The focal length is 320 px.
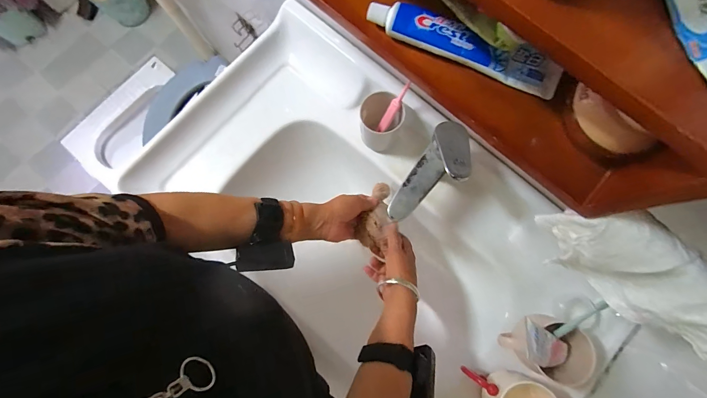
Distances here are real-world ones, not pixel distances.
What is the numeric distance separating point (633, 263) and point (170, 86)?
71.24 inches

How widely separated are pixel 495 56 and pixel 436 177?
214 mm

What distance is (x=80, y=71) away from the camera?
5.205ft

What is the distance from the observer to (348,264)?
74.1cm

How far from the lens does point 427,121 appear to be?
547 millimetres

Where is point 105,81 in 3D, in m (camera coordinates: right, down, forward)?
(-1.191, -0.566, 1.567)

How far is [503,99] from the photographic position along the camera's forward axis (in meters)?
0.287

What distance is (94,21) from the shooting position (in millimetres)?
1560

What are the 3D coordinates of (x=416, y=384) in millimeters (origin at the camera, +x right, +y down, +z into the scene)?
(79, 231, 401)

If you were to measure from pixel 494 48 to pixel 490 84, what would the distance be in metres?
0.030

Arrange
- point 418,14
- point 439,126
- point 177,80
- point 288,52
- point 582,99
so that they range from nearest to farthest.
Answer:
point 582,99 → point 418,14 → point 439,126 → point 288,52 → point 177,80

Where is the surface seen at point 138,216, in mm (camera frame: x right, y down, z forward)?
(-213, 17, 323)

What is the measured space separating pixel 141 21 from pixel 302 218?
1.662 m

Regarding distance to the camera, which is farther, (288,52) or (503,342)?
(288,52)

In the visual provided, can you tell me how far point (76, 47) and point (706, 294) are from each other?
225.5 centimetres

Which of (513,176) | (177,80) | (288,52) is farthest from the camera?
(177,80)

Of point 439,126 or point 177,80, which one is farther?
point 177,80

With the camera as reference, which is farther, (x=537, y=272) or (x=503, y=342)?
(x=537, y=272)

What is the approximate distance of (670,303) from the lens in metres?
0.275

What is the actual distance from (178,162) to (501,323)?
26.01 inches

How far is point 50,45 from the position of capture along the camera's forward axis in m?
1.584

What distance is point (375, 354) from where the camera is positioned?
398 mm

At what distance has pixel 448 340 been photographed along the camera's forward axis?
1.870ft
